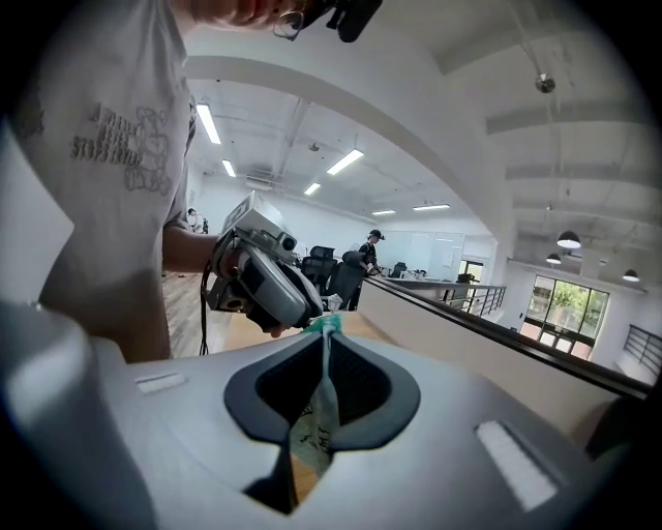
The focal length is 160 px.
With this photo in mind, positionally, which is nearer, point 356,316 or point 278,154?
point 356,316

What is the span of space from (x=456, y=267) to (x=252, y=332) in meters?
5.725

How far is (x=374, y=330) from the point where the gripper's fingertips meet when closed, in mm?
961

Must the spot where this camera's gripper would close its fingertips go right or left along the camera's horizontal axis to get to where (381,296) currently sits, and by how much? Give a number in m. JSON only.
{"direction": "right", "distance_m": 0.335}

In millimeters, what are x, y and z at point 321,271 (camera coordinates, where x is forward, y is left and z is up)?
(2347, 124, -190)

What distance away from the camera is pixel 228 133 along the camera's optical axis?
10.101ft

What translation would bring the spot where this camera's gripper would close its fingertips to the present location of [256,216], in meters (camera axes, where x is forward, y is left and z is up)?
(0.072, 0.083, 0.105)

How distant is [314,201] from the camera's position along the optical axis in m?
6.270

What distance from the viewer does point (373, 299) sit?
1.016 meters

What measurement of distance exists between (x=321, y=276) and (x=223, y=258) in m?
2.199

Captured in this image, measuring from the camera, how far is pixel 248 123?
9.113 ft

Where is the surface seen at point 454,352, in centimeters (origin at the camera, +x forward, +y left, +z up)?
(48.0, -50.9, -38.0)

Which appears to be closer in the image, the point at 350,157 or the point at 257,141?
the point at 350,157

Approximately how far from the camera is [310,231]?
250.85 inches

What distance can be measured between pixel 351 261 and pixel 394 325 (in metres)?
1.274

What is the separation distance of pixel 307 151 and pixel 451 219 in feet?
16.886

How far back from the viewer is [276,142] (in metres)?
3.561

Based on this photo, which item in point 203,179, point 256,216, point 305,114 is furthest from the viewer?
point 203,179

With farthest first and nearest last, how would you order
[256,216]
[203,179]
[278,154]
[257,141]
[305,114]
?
[203,179] > [278,154] > [257,141] > [305,114] > [256,216]

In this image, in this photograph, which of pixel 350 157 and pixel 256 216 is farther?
pixel 350 157

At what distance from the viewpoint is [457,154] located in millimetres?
1270

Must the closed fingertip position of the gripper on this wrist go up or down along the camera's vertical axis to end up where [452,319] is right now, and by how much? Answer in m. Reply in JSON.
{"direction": "down", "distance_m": 0.195}

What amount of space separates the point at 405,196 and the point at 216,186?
24.810 feet

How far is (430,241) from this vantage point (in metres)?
5.110

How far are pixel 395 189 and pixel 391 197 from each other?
2.510ft

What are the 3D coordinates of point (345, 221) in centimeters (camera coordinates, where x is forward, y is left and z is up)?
(681.6, -73.7, 169.6)

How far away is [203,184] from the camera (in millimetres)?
4862
